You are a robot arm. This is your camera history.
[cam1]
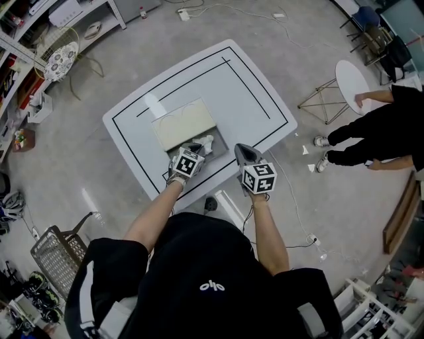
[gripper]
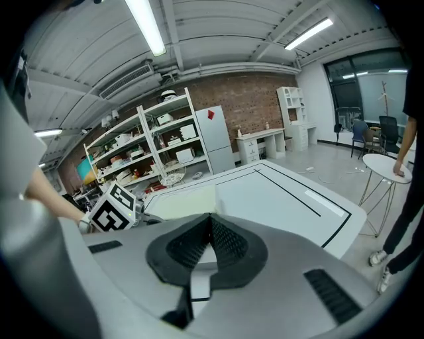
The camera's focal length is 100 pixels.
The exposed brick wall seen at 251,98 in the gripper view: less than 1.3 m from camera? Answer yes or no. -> no
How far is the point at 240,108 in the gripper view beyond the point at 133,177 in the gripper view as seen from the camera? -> around 0.40 m
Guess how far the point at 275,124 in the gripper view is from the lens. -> around 2.68 m
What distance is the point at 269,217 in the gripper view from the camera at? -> around 0.25 m
